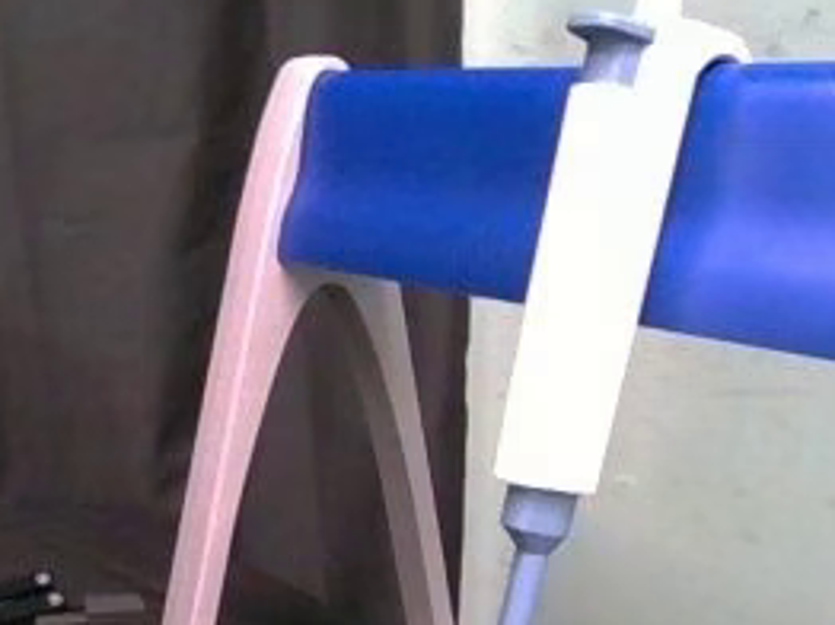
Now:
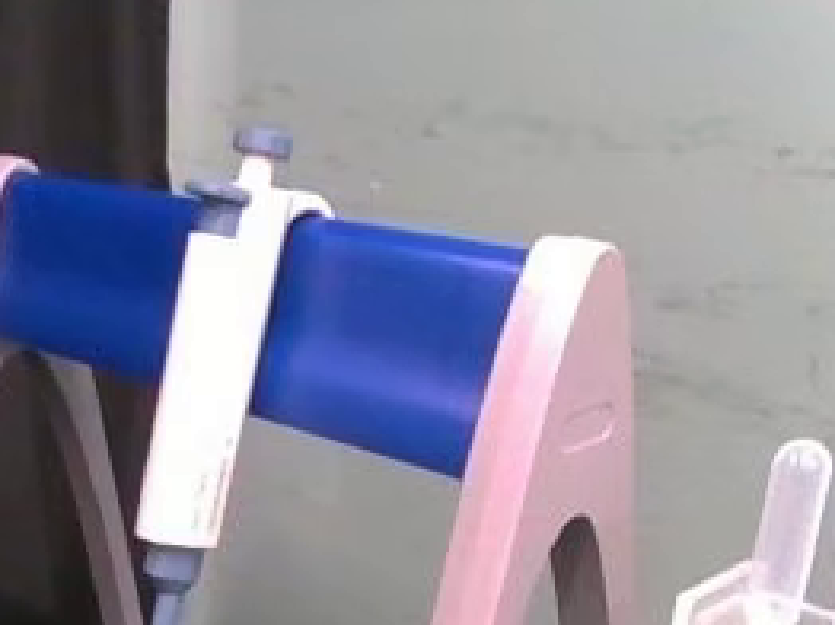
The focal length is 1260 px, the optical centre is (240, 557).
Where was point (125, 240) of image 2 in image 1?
[462, 130]
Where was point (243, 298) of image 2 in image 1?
[643, 164]
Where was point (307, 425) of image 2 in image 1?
[721, 331]
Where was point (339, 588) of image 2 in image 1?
[651, 586]
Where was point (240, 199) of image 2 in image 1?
[641, 35]
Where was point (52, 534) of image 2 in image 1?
[327, 526]
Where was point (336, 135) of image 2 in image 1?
hidden
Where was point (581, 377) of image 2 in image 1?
out of view
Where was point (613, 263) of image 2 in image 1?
out of view
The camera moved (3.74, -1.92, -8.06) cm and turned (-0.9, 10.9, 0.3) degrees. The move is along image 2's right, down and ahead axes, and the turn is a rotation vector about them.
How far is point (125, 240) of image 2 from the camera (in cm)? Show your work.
In image 1: (462, 130)
Lens distortion: small
With the camera's turn undone = (462, 130) rotated by (0.9, -10.9, -0.3) degrees = (218, 114)
Disparity in y = 114 − 240 = -126 px
Pixels from centre = 114 − 557 = -443 px
Depth = (focal length × move down − pixels from centre × move ahead) / disparity = (1260 × (-1.92) − (-443) × (-8.06)) / (-126) = (-2419.2 − 3570.58) / (-126) = -5989.78 / (-126) = 47.5 cm
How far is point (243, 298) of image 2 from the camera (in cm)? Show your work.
In image 1: (643, 164)
Lens distortion: small
With the camera's turn undone = (643, 164) rotated by (0.9, -10.9, -0.3) degrees = (390, 157)
Disparity in x = 390 − 243 = 147 px
Pixels from centre = 390 − 240 = 150 px
Depth = (focal length × move right − pixels from centre × move ahead) / disparity = (1260 × 3.74 − 150 × (-8.06)) / 147 = (4712.4 − (-1209)) / 147 = 5921.4 / 147 = 40.3 cm
